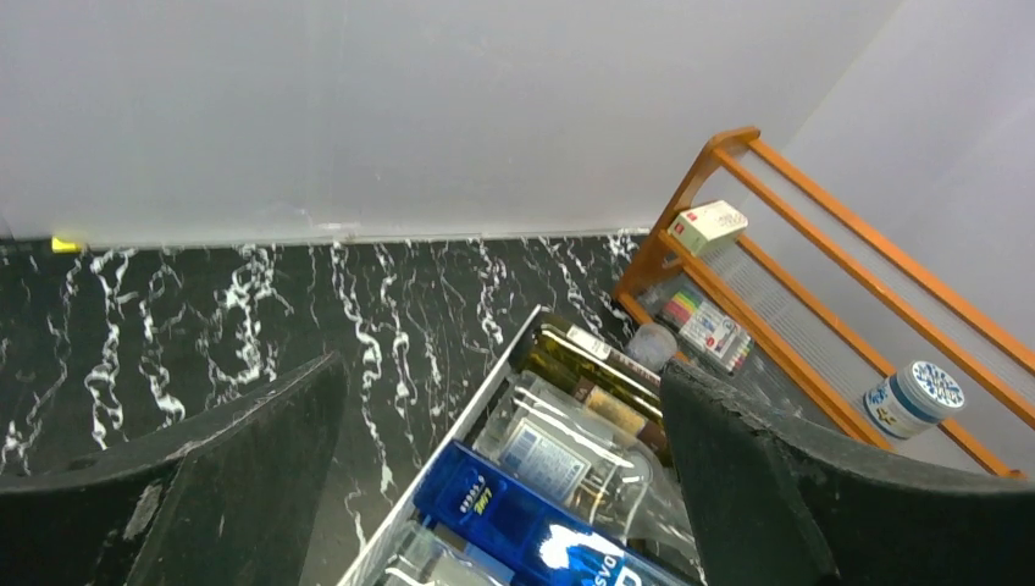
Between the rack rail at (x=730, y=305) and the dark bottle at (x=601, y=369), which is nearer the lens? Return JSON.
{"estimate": "dark bottle"}
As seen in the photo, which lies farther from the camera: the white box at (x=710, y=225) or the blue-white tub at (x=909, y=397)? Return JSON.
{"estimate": "white box"}
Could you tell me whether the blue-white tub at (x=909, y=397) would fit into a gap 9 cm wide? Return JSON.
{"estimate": true}
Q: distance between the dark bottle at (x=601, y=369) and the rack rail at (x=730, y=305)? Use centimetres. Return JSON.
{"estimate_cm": 26.1}
